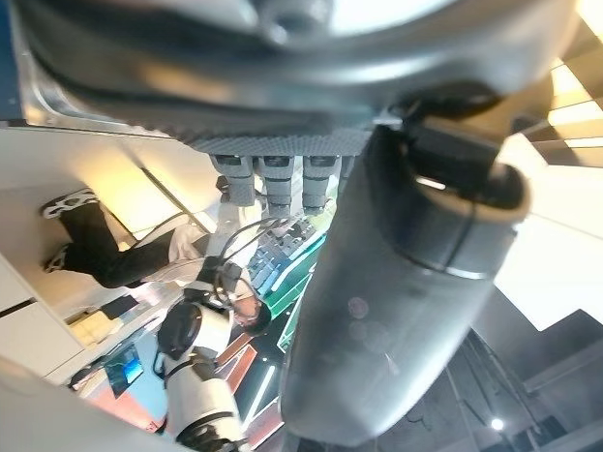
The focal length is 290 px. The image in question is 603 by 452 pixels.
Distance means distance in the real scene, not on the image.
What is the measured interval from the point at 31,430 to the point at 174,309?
0.279 m

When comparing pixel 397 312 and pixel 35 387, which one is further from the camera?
pixel 35 387

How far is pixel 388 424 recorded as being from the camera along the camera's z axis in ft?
0.240

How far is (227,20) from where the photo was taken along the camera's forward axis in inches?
1.70

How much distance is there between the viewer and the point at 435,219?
0.047 m

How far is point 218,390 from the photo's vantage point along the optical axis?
382 mm

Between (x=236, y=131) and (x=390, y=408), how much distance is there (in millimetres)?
77

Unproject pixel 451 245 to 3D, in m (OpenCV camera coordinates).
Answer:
(0.024, 0.003, 0.047)

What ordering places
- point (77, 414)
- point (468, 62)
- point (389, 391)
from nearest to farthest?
point (468, 62), point (389, 391), point (77, 414)

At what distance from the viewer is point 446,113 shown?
50 millimetres

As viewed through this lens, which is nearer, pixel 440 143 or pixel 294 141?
pixel 440 143

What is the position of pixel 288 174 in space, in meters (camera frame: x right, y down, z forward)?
(-0.006, -0.023, 0.136)

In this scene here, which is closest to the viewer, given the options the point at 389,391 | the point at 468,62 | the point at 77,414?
the point at 468,62

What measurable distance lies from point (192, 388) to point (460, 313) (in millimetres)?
409

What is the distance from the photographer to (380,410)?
6.8 centimetres

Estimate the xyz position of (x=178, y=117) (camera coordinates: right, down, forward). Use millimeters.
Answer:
(-25, -22, 63)

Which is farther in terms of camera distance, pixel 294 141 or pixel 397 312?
pixel 294 141

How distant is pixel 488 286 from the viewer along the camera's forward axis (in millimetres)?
52

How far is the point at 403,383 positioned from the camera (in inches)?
2.52

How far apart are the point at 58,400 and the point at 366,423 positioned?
0.707 ft

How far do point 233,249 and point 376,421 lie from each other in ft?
1.448

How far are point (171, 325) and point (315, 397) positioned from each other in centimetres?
40.2

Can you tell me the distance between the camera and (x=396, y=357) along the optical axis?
2.36 inches
